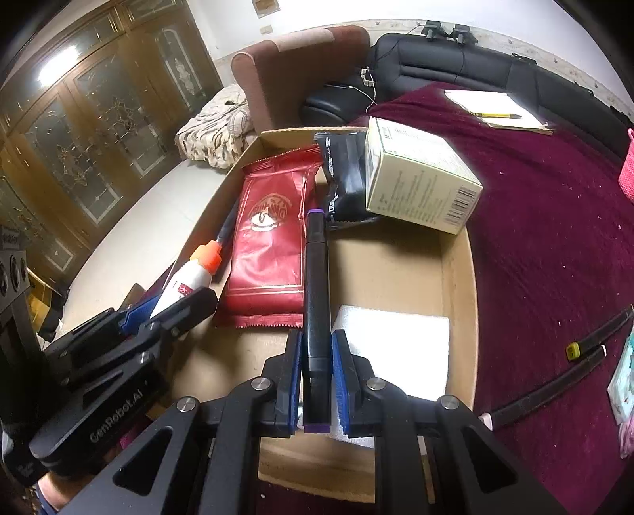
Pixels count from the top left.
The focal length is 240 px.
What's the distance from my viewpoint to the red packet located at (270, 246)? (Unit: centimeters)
17.0cm
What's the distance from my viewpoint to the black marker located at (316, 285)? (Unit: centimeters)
13.5cm
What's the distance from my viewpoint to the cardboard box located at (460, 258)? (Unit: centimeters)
14.1cm
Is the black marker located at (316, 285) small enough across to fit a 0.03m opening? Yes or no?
yes
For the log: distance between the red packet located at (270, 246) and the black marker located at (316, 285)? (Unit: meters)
0.054m
